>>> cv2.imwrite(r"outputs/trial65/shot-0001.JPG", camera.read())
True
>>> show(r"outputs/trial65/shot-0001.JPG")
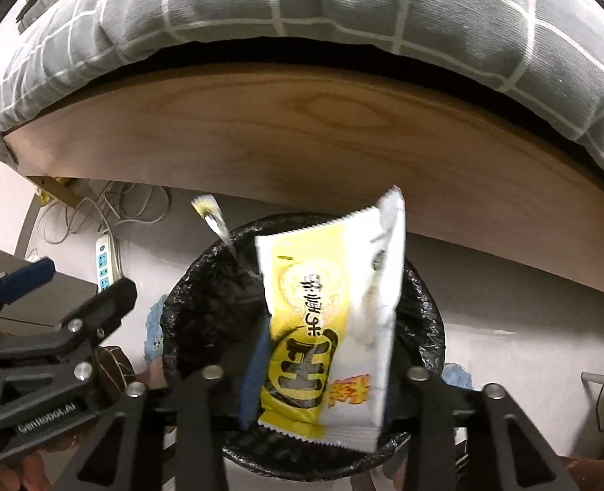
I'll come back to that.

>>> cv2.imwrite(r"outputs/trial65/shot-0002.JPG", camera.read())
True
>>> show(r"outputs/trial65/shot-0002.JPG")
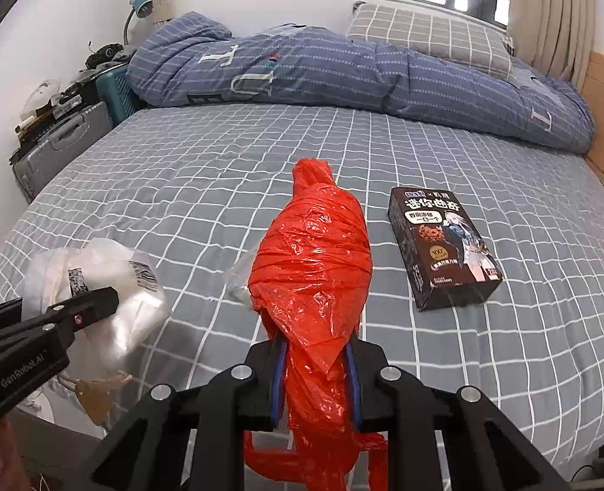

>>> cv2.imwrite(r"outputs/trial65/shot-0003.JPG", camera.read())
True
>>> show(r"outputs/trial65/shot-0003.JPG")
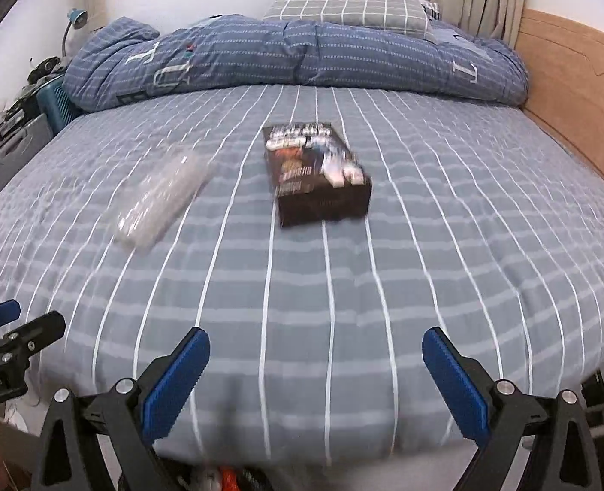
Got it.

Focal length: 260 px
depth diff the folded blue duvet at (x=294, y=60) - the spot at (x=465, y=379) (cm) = 57.2
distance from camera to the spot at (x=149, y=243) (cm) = 23.4
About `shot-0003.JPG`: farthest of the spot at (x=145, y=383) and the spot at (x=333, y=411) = spot at (x=333, y=411)
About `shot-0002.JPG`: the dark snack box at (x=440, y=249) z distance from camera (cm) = 23.7
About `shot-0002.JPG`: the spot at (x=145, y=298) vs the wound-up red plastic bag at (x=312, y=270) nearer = wound-up red plastic bag at (x=312, y=270)
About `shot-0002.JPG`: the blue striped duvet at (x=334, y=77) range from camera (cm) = 63.9
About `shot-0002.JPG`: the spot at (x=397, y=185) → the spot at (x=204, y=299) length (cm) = 33.4
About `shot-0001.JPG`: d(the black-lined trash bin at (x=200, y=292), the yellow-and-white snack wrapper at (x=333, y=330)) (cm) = 21.5
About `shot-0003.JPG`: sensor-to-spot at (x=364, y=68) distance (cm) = 64.7
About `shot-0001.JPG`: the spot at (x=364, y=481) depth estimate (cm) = 33.6
